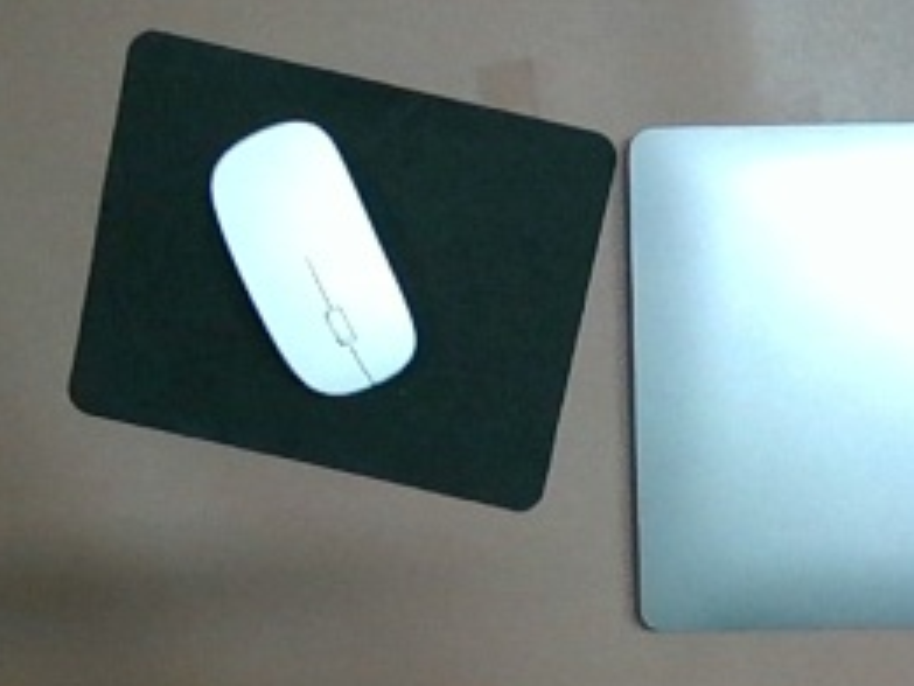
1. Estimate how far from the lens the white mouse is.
The white mouse appears at a camera distance of 55.3cm.
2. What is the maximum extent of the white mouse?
In real life, the white mouse is about 11.2cm long.
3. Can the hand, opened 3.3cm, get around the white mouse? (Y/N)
N
